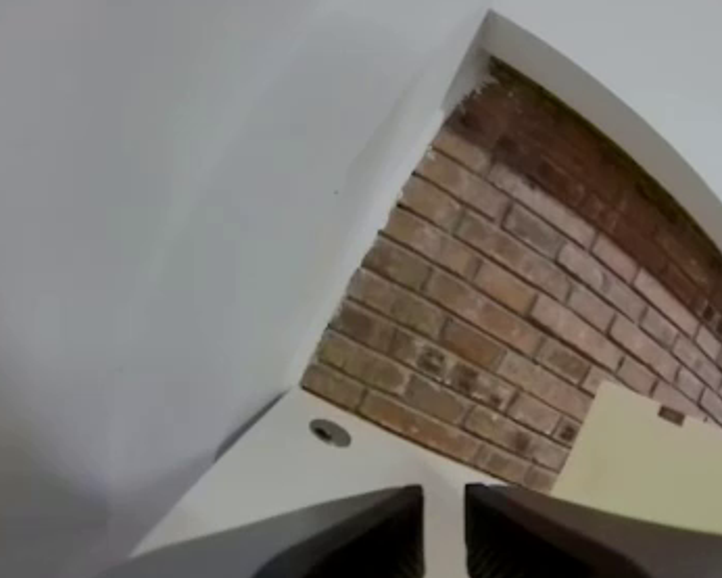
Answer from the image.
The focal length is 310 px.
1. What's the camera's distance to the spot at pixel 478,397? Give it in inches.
20.1 in.
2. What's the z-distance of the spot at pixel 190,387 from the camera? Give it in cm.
27.9 cm.
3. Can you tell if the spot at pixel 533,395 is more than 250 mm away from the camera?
Yes.
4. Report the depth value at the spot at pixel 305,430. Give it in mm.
422 mm.
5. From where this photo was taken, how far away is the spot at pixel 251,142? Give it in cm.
22.5 cm.
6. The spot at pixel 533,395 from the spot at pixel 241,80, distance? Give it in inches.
23.6 in.
